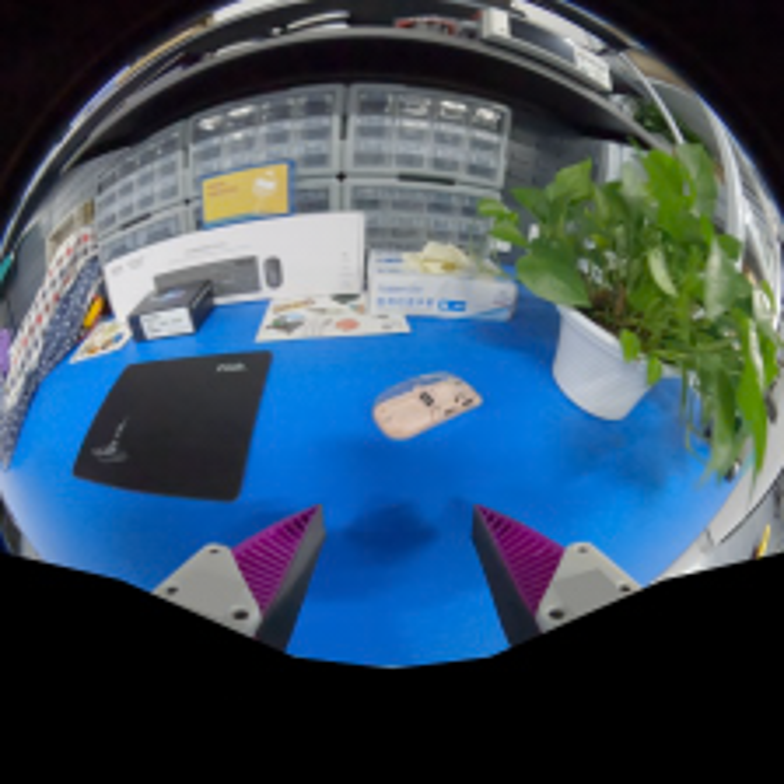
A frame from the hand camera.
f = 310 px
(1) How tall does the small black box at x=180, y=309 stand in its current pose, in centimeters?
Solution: 5.5 cm
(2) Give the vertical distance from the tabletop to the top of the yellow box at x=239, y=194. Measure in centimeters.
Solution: 22.2 cm
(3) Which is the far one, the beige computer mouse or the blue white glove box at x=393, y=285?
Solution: The blue white glove box
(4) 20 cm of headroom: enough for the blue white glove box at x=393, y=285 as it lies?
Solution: Yes
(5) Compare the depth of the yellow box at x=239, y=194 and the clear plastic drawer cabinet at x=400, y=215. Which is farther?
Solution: The clear plastic drawer cabinet
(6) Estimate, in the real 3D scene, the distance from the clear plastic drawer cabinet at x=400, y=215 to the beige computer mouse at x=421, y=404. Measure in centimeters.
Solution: 36.7 cm
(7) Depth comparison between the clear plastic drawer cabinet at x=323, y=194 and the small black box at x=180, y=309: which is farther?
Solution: The clear plastic drawer cabinet
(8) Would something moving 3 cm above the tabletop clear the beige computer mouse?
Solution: Yes
